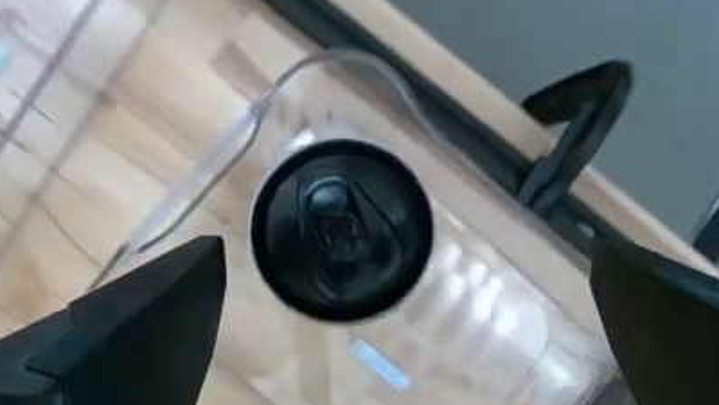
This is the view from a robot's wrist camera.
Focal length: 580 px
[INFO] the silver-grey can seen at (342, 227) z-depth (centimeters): 17.4
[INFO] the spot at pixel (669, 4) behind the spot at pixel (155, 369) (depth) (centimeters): 116.1
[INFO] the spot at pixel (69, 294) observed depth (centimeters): 31.9
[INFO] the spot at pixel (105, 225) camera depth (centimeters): 32.0
